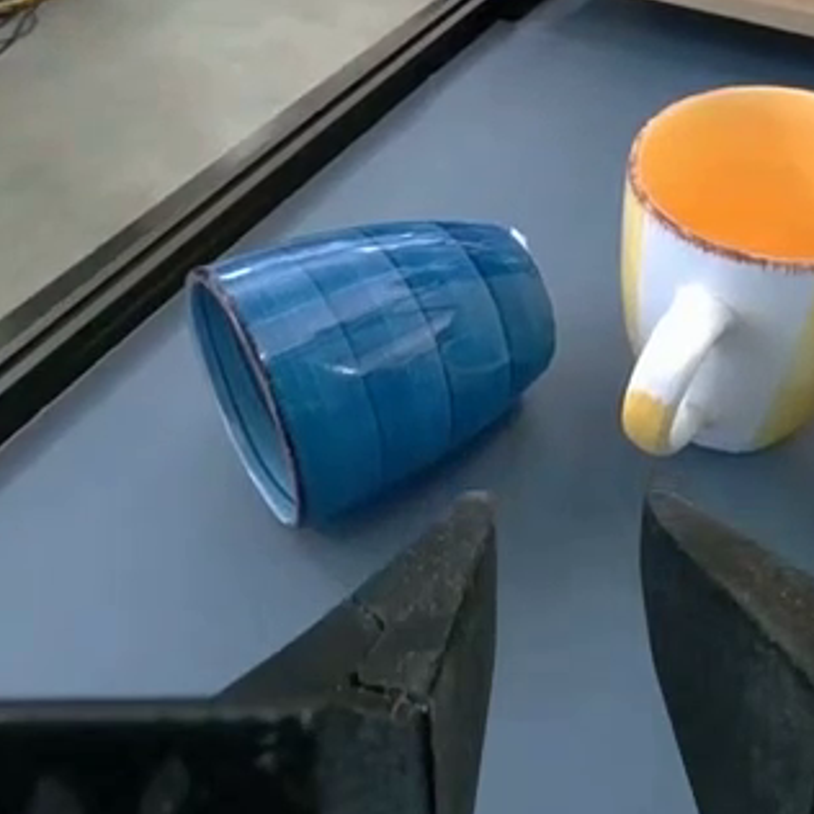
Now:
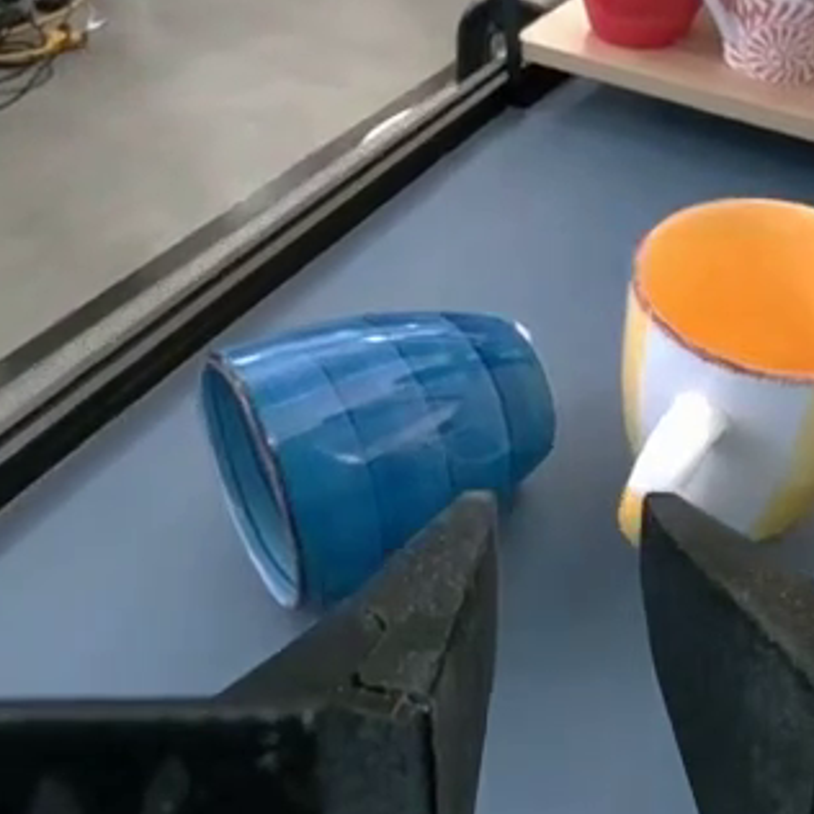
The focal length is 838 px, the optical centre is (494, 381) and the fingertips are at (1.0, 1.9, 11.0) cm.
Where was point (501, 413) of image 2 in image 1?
[498, 322]
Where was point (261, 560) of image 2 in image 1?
[260, 478]
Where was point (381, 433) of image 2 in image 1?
[375, 345]
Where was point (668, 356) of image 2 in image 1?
[667, 249]
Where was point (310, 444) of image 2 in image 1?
[303, 358]
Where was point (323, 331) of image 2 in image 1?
[314, 242]
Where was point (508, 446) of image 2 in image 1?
[507, 356]
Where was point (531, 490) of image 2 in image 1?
[533, 400]
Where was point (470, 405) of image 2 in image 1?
[466, 314]
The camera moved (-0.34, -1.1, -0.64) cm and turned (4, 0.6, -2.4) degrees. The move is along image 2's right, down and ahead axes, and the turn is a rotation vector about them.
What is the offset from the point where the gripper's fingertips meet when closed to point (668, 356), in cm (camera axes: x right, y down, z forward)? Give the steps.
In image 1: (667, 249)
Lens distortion: small
Without the rotation = (667, 249) rotated by (-4, -0.6, 2.4) degrees = (661, 316)
Disparity in y = 316 − 356 = -40 px
Pixels from centre = 316 − 381 = -65 px
Depth = (focal length × move down − pixels from centre × move ahead) / disparity = (838 × (-1.1) − (-65) × (-0.64)) / (-40) = (-921.8 − 41.6) / (-40) = -963.4 / (-40) = 24.1 cm
Right of the camera = (x − centre x) × depth / focal length = (668 − 494) × 24.1 / 838 = 5.0 cm
Down from the camera = (y − centre y) × depth / focal length = (356 − 381) × 24.1 / 838 = -0.7 cm
Offset = (right, down, depth) − fingertips = (5.0, -0.7, 24.1) − (1.0, 1.9, 11.0) = (4.0, -2.6, 13.1) cm
Between the fingers? no
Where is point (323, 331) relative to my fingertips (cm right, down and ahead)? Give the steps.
In image 1: (314, 242)
Lens distortion: small
Without the rotation = (314, 242) rotated by (-4, -0.6, 2.4) degrees = (311, 294)
Disparity in y = 294 − 331 = -37 px
Pixels from centre = 294 − 381 = -87 px
Depth = (focal length × move down − pixels from centre × move ahead) / disparity = (838 × (-1.1) − (-87) × (-0.64)) / (-37) = (-921.8 − 55.68) / (-37) = -977.48 / (-37) = 26.4 cm
Right of the camera = (x − centre x) × depth / focal length = (323 − 494) × 26.4 / 838 = -5.4 cm
Down from the camera = (y − centre y) × depth / focal length = (331 − 381) × 26.4 / 838 = -1.6 cm
Offset = (right, down, depth) − fingertips = (-5.4, -1.6, 26.4) − (1.0, 1.9, 11.0) = (-6.4, -3.5, 15.4) cm
Between the fingers? no
